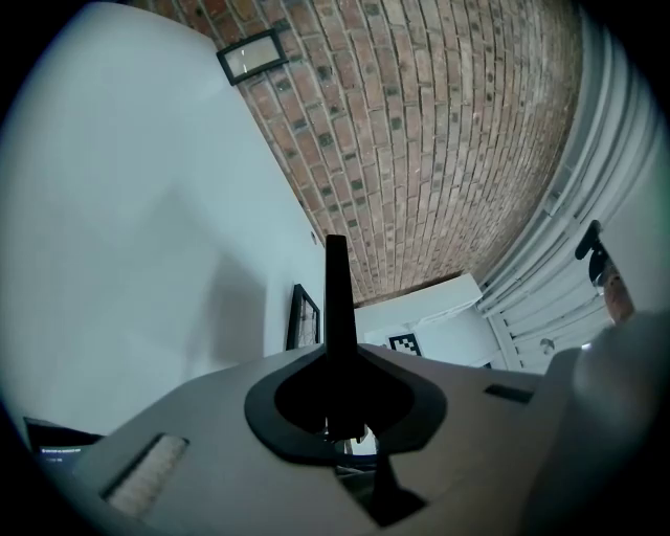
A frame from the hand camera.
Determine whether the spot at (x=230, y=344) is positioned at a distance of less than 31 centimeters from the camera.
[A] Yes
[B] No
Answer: A
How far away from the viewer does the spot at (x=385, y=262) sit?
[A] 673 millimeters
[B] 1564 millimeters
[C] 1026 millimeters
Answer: C
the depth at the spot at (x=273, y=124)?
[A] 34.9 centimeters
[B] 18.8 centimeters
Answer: A
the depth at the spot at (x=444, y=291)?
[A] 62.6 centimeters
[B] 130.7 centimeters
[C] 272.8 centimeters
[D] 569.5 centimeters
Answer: B
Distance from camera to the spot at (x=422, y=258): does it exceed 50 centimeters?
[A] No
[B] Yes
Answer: B
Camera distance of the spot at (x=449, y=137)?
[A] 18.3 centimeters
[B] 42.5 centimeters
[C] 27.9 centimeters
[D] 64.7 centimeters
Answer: B
